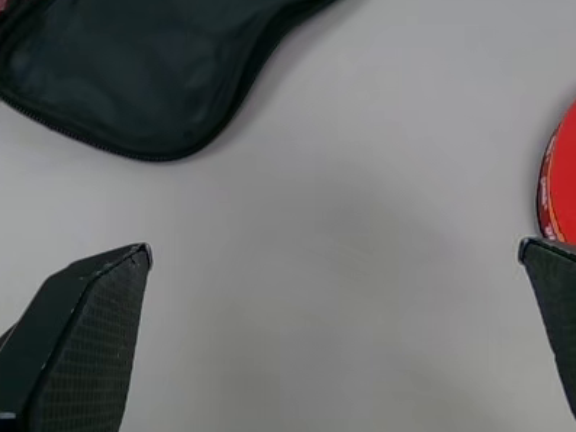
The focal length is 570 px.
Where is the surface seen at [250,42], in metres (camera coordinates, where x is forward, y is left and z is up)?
(0.267, 0.018, 0.081)

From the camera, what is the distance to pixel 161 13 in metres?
0.272

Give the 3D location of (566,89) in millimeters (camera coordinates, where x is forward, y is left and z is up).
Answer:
(269, -130, 60)

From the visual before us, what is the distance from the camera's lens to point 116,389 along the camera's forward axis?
85 mm

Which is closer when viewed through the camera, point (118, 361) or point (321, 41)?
point (118, 361)

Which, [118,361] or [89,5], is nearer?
[118,361]

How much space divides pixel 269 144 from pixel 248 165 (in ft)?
0.047

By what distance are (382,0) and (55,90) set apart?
16.7 centimetres

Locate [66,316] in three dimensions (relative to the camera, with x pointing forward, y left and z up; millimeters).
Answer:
(71, 28, -13)

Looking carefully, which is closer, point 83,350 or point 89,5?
point 83,350

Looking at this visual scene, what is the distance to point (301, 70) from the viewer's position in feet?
0.877

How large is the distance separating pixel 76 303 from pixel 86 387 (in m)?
0.011

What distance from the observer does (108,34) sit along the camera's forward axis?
0.867 feet

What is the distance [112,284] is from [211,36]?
8.15 inches

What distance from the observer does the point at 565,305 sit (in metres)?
0.091

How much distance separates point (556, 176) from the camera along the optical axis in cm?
23.7

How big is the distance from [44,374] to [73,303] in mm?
12

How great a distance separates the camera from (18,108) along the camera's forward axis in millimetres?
242

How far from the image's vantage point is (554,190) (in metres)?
0.233

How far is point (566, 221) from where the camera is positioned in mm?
226

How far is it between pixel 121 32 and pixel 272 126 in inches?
3.42
